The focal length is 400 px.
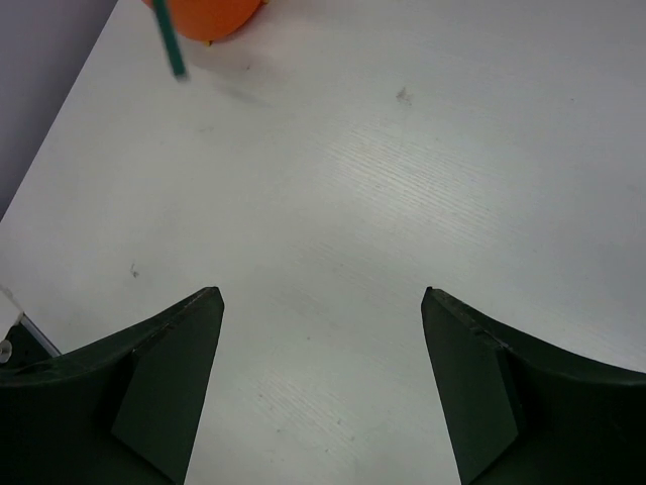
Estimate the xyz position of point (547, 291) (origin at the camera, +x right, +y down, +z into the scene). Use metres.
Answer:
(0.175, 0.039, 0.303)

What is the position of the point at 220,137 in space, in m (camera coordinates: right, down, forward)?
(-0.113, -0.118, 0.455)

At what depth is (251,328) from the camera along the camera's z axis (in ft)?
1.29

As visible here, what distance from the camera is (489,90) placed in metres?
0.35

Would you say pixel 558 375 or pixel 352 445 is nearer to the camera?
pixel 558 375

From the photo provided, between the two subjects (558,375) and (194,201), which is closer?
(558,375)

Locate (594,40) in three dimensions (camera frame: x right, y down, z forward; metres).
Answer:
(0.226, -0.165, 0.324)

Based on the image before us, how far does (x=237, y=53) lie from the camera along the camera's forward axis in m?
0.47

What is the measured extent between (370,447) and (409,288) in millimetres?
136

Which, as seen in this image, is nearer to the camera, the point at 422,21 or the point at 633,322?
the point at 633,322

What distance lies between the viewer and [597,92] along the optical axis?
1.036ft

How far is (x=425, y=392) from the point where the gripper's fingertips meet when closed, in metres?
0.22

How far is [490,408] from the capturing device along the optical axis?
0.09 m

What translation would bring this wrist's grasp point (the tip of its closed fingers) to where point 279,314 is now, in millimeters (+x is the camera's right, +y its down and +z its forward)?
(-39, 51, 236)

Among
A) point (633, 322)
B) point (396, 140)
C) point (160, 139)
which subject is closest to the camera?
point (633, 322)

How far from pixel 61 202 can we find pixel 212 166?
0.826ft

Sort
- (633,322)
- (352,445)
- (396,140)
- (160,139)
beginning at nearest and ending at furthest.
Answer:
1. (633,322)
2. (352,445)
3. (396,140)
4. (160,139)

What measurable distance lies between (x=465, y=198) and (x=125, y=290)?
38.6 centimetres

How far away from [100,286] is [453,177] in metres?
0.42

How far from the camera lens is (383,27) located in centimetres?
40.1

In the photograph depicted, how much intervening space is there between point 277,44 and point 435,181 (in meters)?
0.25

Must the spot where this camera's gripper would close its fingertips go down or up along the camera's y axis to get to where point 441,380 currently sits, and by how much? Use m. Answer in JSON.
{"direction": "down", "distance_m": 0.023}

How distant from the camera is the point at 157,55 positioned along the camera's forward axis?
0.52 metres

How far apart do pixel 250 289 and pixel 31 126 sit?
1.514 ft

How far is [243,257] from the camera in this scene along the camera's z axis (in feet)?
1.35

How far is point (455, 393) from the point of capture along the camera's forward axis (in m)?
0.11

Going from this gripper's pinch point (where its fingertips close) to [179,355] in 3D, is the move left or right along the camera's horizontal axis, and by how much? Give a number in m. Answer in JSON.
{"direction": "left", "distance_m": 0.038}
